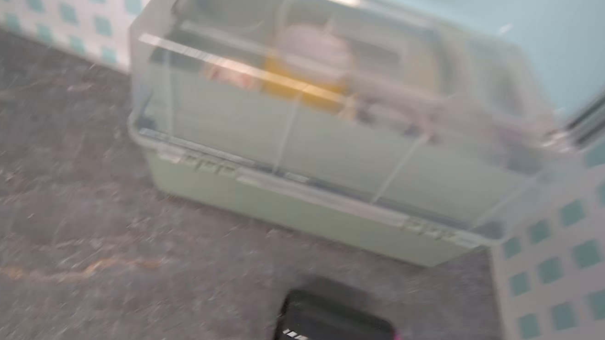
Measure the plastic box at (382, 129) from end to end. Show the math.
True span ≈ 39.0 cm
Endpoints: (132, 51), (549, 181)
Span in pixels = √((549 − 132)² + (181 − 51)²) = 437 px
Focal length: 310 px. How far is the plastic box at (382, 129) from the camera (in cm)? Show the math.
Depth = focal length × true span ÷ span in pixels = 310 × 39.0 ÷ 437 = 27.7 cm
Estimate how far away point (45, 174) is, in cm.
39.7
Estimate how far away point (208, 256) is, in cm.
38.2
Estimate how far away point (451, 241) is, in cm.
34.9
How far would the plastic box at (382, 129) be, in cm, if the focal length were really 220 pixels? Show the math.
Depth = focal length × true span ÷ span in pixels = 220 × 39.0 ÷ 437 = 19.6 cm
